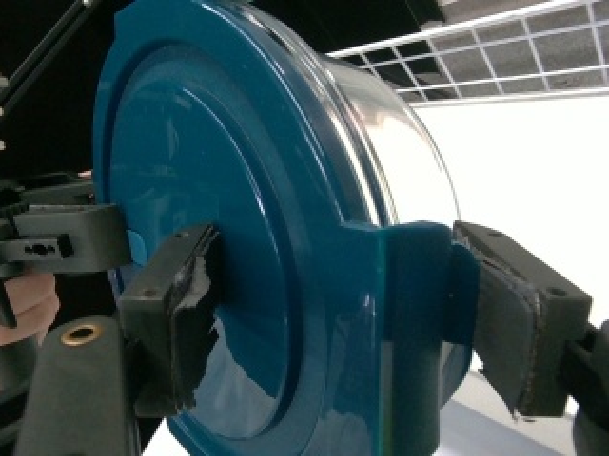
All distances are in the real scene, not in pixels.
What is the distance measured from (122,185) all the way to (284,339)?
0.101 meters

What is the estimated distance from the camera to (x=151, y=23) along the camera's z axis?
9.9 cm

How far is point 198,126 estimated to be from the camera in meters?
0.094

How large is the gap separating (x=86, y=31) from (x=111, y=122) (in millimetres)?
1044

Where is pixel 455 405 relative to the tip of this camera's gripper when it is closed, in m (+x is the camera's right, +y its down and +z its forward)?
(0.124, 0.146, 0.246)

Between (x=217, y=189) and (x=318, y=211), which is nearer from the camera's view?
(x=318, y=211)

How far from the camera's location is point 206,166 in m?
0.095

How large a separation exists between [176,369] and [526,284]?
0.194 ft

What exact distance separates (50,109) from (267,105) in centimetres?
114.4

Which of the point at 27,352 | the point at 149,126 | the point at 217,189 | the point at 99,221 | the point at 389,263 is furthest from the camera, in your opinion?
the point at 27,352

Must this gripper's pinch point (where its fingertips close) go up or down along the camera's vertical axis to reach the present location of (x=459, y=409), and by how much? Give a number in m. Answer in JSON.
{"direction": "down", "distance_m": 0.148}

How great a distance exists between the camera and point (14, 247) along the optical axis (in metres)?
0.145

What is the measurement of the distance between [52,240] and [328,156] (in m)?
0.118

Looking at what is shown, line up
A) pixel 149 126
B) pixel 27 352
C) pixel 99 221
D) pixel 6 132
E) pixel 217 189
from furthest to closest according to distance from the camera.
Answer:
1. pixel 6 132
2. pixel 27 352
3. pixel 99 221
4. pixel 149 126
5. pixel 217 189

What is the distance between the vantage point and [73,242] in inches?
5.76

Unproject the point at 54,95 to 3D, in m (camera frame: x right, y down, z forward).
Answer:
(-0.613, -0.324, 0.994)

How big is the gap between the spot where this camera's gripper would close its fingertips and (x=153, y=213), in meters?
0.061

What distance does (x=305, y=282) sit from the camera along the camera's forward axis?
0.077m

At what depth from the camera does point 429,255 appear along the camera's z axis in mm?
68

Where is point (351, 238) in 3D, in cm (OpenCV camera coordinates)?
(0.7, 0.2, 6.6)

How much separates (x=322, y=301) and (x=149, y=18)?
3.17 inches

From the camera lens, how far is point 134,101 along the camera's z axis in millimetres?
123

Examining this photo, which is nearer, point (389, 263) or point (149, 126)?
point (389, 263)

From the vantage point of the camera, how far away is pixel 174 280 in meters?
0.070

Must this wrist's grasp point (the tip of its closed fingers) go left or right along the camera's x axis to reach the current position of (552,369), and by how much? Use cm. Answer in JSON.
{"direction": "right", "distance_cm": 3.3}

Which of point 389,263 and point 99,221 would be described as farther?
point 99,221

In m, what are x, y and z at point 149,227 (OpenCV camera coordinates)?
(-0.053, 0.000, 0.139)
